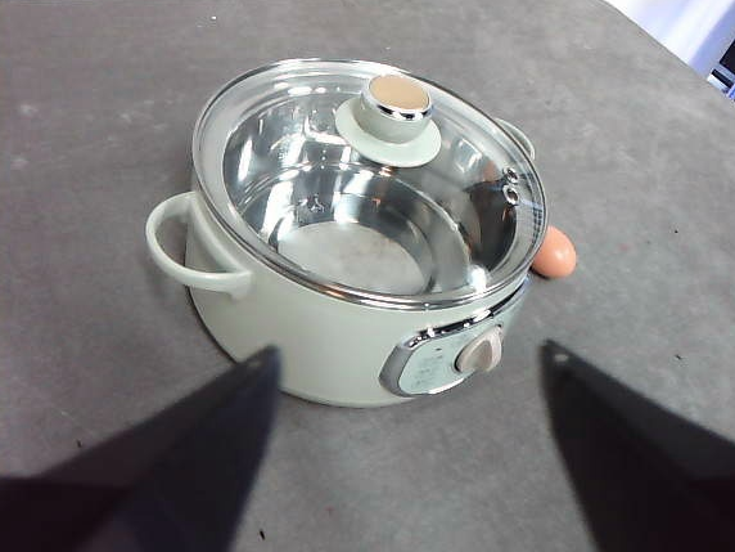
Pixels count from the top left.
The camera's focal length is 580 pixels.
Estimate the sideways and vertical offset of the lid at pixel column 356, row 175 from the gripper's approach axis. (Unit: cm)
Go 4.4 centimetres left and 4.3 centimetres down.
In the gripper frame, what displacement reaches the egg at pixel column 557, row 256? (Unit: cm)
Go 13.6 centimetres right, 12.9 centimetres down and 38.8 centimetres forward.
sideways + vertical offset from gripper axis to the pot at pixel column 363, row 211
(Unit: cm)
The sideways and vertical offset from the gripper's axis to the pot at pixel column 363, row 211 is 4.1 centimetres left and 7.7 centimetres down.
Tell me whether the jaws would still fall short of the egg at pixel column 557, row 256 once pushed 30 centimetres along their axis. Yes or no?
Yes
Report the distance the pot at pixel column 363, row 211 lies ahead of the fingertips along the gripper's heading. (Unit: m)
The pot at pixel column 363, row 211: 0.363 metres.
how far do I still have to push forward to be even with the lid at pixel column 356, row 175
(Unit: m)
Roughly 0.352 metres ahead of the tips.
